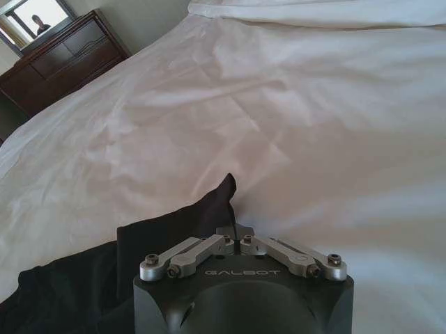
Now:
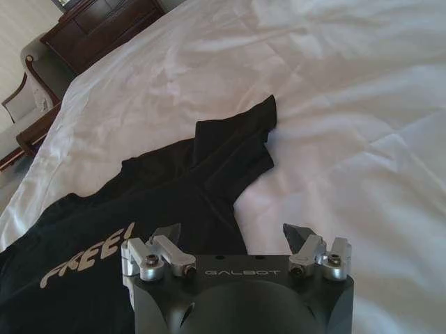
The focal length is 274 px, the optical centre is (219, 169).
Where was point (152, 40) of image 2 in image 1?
[103, 89]
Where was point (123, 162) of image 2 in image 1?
[22, 274]
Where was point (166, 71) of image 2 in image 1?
[109, 129]
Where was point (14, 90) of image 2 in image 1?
out of view
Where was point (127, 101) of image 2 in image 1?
[58, 165]
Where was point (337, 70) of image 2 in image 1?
[342, 148]
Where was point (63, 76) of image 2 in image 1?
[16, 121]
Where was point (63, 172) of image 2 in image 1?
out of view
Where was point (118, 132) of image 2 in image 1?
[34, 214]
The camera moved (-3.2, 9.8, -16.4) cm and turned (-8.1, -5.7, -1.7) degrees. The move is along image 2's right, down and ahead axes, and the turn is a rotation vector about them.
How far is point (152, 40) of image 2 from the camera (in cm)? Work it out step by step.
Match in image 1: (103, 89)
Lens distortion: small
Without the rotation = (103, 89) rotated by (8.1, 5.7, 1.7) degrees = (132, 46)
Disparity in x = 132 - 152 = -20 px
Pixels from centre = 132 - 219 = -87 px
Depth = (focal length × move right - pixels from centre × move ahead) / disparity = (274 × (-3.2) - (-87) × (-16.4)) / (-20) = (-876.8 - 1426.8) / (-20) = -2303.6 / (-20) = 115.2 cm
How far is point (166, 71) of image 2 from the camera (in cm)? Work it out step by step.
Match in image 1: (109, 129)
Lens distortion: small
Without the rotation = (109, 129) rotated by (8.1, 5.7, 1.7) degrees = (138, 88)
Disparity in x = 138 - 166 = -28 px
Pixels from centre = 138 - 219 = -81 px
Depth = (focal length × move right - pixels from centre × move ahead) / disparity = (274 × (-3.2) - (-81) × (-16.4)) / (-28) = (-876.8 - 1328.4) / (-28) = -2205.2 / (-28) = 78.8 cm
